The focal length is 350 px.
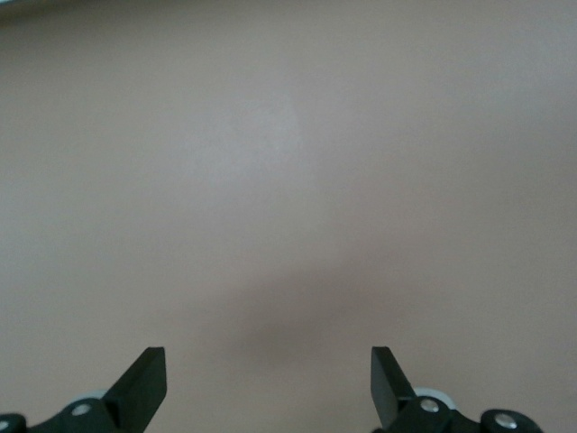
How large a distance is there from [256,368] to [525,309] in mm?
401

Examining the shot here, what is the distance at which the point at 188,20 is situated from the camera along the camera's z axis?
49.1cm

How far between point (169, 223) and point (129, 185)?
7.9 cm

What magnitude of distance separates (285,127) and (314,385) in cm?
37.5

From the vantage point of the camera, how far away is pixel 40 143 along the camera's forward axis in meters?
0.492

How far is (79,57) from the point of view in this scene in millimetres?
493

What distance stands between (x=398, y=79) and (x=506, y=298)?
35.1cm

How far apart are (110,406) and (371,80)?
485 millimetres

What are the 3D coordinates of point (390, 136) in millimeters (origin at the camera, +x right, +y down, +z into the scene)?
(140, -118, 491)

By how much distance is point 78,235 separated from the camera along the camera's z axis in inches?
19.60

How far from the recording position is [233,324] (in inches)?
19.96

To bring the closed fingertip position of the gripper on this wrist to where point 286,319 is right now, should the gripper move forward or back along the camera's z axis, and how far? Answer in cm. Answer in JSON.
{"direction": "forward", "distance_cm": 34.5}

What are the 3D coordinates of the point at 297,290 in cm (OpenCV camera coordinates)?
(1.0, 10.2, 50.5)

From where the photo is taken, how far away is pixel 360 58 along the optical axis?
1.589ft

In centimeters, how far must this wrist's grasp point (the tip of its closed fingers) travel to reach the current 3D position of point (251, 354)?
37.3

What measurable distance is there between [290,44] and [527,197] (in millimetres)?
400

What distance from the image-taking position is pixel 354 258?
19.83 inches

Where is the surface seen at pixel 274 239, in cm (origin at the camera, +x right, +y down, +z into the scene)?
(-2.4, 2.7, 50.3)

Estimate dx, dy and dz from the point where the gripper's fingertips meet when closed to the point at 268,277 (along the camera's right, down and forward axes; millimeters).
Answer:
(-23, 20, 341)

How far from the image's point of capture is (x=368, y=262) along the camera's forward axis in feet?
1.653

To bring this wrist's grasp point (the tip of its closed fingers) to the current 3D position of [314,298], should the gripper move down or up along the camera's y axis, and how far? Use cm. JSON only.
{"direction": "down", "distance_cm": 5.0}

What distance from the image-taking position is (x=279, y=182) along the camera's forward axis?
0.497 metres
